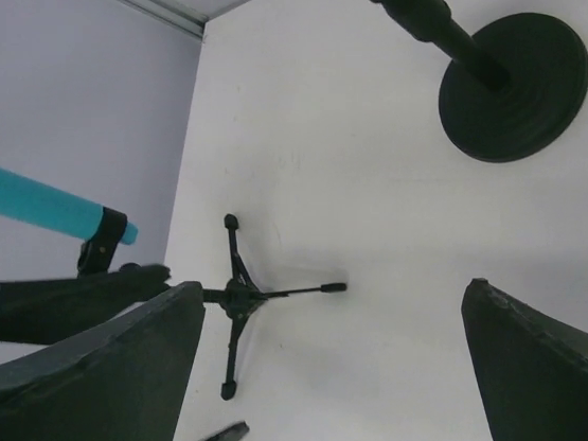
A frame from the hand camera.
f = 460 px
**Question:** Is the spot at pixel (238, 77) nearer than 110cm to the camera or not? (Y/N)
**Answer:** Y.

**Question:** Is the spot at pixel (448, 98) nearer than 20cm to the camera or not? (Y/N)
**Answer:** N.

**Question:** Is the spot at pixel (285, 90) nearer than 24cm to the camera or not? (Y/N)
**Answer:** N.

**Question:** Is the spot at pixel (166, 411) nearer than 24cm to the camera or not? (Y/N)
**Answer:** Y.

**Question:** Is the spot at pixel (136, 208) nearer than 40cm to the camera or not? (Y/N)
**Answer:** N.

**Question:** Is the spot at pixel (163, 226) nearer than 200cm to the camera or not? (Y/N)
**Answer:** Y.

